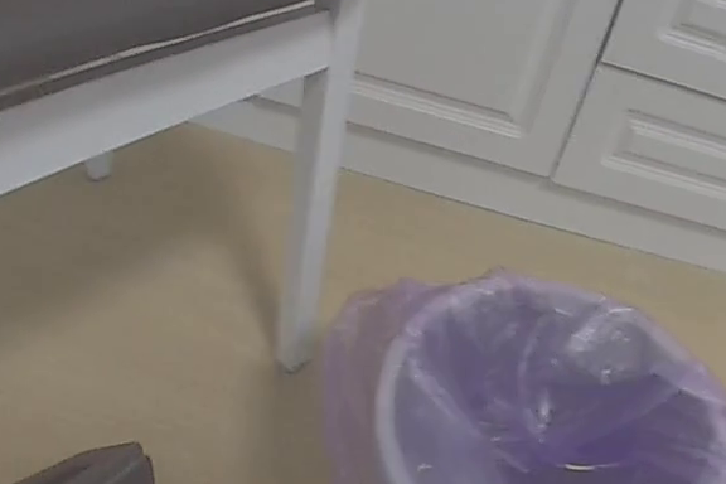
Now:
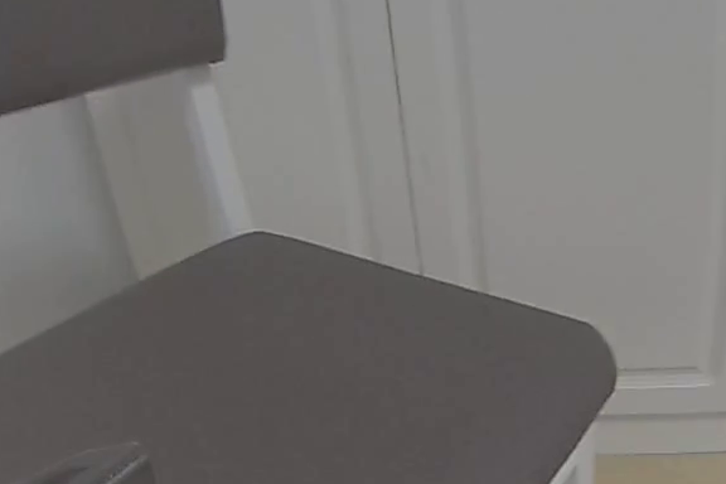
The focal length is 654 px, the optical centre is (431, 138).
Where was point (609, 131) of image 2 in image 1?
out of view
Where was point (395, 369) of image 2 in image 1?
out of view
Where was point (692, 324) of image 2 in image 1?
[517, 67]
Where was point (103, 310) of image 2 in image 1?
out of view
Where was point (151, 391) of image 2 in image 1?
out of view
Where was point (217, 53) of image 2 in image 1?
out of view
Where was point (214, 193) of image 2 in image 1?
out of view
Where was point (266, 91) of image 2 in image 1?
out of view
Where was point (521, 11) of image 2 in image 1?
out of view
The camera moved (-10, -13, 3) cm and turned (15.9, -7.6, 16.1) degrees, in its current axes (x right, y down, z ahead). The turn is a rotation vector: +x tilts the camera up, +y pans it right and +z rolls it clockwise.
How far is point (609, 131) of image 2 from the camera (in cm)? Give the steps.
Match in image 1: out of view, so can't triangulate
Estimated depth ≈ 65.3 cm
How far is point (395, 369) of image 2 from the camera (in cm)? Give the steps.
Match in image 1: out of view, so can't triangulate
Estimated depth ≈ 37.7 cm
